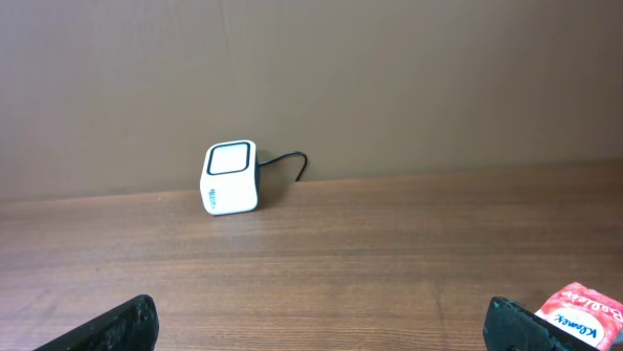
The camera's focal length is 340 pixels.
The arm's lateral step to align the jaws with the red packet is 20.4cm to the right.
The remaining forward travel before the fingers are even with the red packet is 12.6cm.
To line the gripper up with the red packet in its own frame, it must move 12.9cm down.
